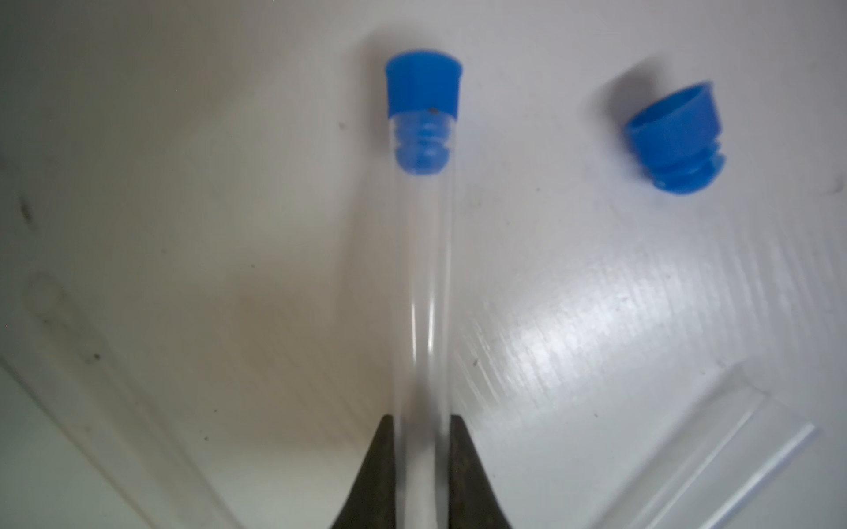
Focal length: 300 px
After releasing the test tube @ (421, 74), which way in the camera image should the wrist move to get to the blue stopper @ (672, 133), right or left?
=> right
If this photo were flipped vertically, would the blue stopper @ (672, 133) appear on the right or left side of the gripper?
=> right
